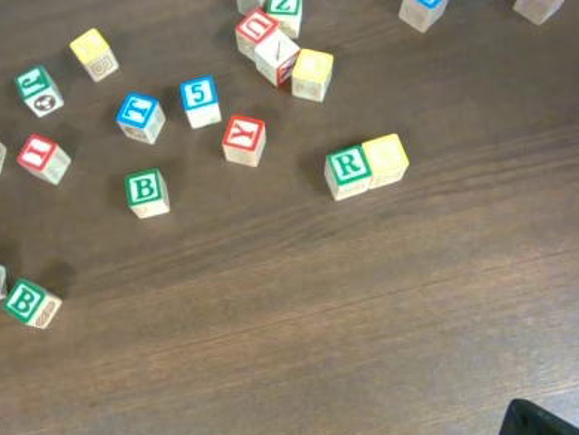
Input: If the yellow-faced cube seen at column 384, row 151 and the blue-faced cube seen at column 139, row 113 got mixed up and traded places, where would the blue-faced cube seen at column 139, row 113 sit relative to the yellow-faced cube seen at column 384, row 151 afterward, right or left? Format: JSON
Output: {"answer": "right"}
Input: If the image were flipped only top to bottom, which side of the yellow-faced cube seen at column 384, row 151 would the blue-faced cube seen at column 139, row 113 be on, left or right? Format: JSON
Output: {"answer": "left"}
